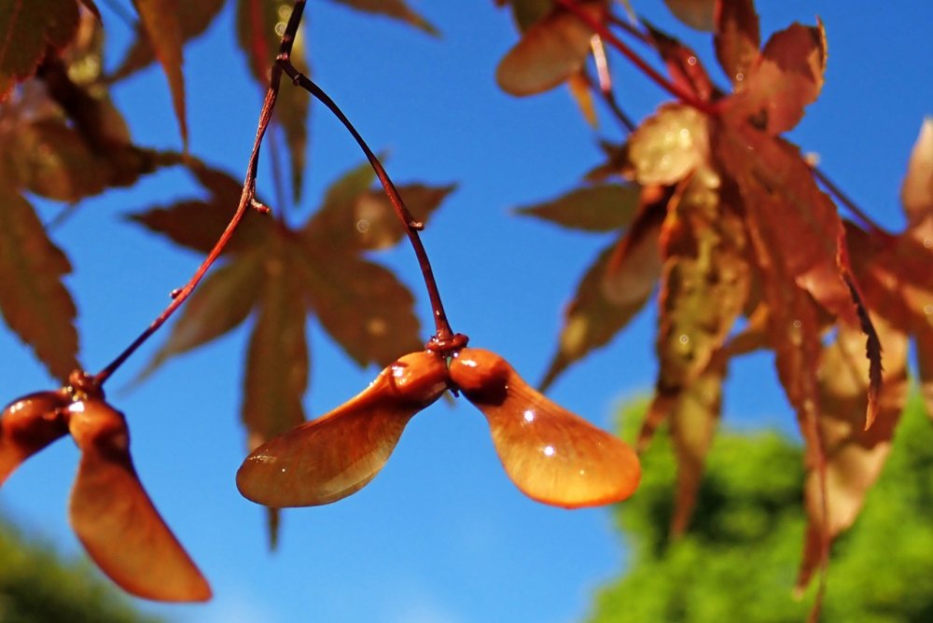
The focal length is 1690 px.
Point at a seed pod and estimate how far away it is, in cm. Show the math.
Location: (342, 439)
Opposite edges: (253, 501), (445, 368)
Size in pixels = sqrt((445 - 253)**2 + (501 - 368)**2) = 234 px
Physical size ~ 1.9 cm
Depth = focal length * physical size / size in pixels = 1690 * 1.9 / 234 = 13.7 cm
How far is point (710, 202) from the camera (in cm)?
20.1
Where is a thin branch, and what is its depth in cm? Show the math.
Location: (401, 211)
Opposite edges: (281, 54), (463, 345)
Size in pixels = sqrt((463 - 281)**2 + (345 - 54)**2) = 343 px
Physical size ~ 3.0 cm
Depth = focal length * physical size / size in pixels = 1690 * 3.0 / 343 = 14.8 cm
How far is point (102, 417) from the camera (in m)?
0.15
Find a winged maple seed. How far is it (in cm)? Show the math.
Location: (408, 390)
Opposite edges: (243, 463), (620, 440)
Size in pixels = sqrt((620 - 243)**2 + (463 - 440)**2) = 378 px
Physical size ~ 3.1 cm
Depth = focal length * physical size / size in pixels = 1690 * 3.1 / 378 = 13.9 cm
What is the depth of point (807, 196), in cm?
18.3
